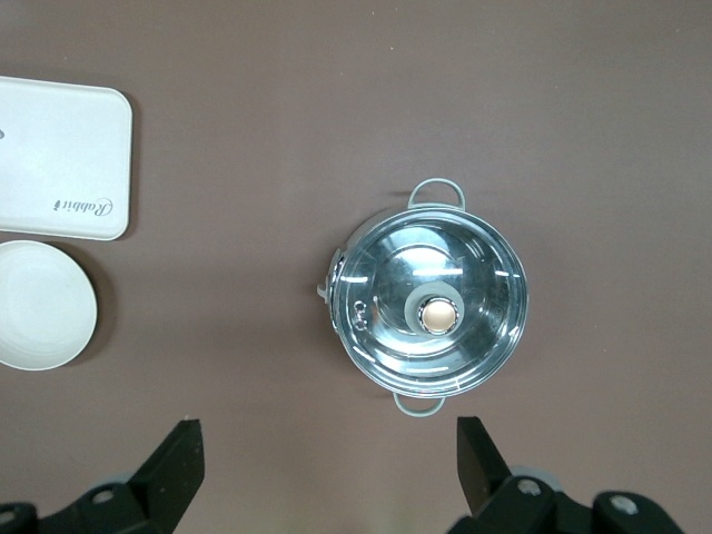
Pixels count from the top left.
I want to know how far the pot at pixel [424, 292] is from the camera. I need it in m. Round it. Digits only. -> 0.50
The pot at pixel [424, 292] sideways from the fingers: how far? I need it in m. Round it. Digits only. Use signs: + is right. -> +0.09
